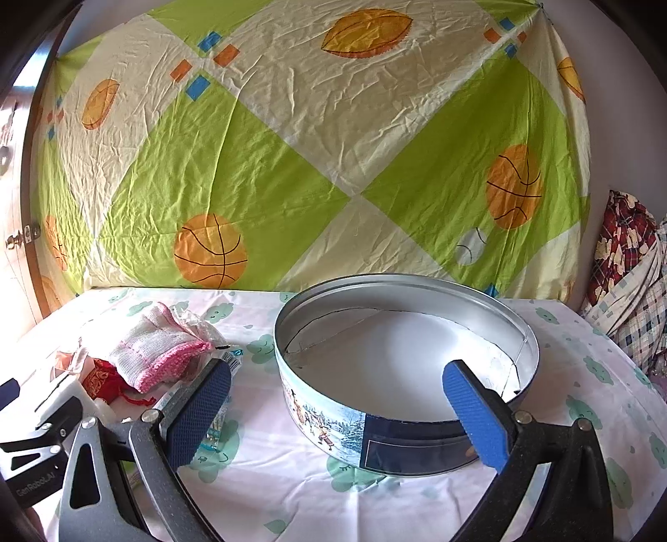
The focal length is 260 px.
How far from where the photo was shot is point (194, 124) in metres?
0.30

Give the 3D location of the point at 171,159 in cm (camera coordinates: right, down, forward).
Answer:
(-27.8, -21.6, 32.5)

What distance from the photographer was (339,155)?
0.34 metres

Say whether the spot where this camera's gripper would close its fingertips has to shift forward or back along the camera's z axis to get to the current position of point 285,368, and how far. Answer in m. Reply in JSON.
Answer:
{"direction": "forward", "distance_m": 0.051}

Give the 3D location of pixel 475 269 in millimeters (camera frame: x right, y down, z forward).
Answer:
(257, -32, 422)

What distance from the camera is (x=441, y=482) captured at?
0.454 feet

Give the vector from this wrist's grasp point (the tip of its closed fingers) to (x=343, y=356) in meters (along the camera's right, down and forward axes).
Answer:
(0.007, 0.043, 0.159)

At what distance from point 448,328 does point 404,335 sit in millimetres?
68

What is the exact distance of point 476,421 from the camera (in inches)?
2.92

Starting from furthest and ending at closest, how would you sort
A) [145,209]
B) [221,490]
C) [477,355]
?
[145,209]
[477,355]
[221,490]

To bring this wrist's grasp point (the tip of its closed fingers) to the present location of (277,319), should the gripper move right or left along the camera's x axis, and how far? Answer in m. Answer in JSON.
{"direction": "left", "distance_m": 0.058}

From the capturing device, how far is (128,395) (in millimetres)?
190

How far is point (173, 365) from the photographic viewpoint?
197mm

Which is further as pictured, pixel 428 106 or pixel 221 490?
pixel 428 106

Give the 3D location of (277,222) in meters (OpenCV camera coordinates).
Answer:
(-0.092, -0.101, 0.387)

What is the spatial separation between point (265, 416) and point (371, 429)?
11.6cm

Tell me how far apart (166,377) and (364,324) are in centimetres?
25.5

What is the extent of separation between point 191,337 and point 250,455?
0.14m

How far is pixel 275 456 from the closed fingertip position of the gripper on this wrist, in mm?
115

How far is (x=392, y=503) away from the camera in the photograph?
127 mm

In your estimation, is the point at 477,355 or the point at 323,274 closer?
the point at 477,355

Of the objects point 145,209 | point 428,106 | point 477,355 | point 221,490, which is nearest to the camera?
point 221,490

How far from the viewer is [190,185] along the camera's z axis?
347mm

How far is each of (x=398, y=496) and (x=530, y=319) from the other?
1.279 feet

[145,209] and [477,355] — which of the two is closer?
[477,355]

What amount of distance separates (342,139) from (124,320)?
1.557 feet

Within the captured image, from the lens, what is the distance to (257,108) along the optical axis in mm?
303
